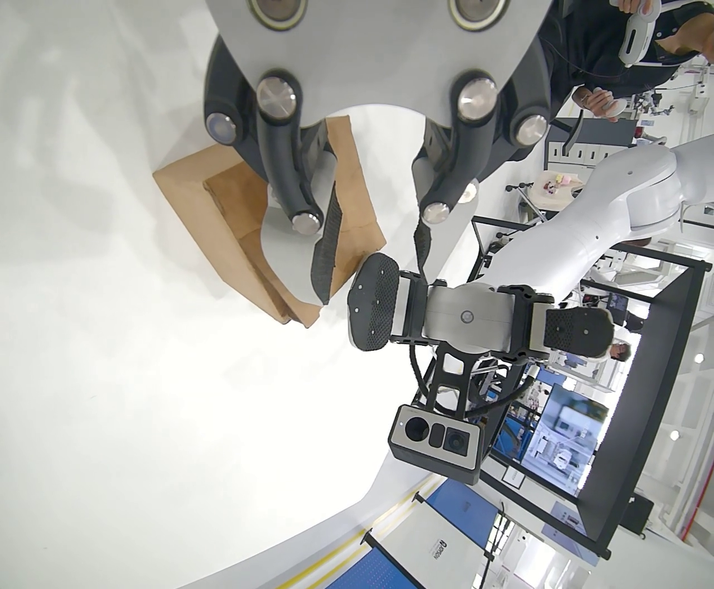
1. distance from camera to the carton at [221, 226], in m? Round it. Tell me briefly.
Its depth is about 0.12 m.
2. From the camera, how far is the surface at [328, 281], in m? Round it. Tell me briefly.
Estimated at 0.12 m.
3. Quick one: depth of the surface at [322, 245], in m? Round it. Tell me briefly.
Depth: 0.10 m.
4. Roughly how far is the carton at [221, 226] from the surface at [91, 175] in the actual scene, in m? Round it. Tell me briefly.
roughly 0.08 m
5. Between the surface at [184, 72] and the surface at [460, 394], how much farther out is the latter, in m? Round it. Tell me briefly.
The surface at [460, 394] is 0.09 m farther back.
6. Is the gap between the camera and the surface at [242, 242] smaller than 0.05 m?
No
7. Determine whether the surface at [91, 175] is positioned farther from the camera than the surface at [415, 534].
No
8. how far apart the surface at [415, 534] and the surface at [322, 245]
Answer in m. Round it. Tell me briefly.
The distance is about 2.70 m.
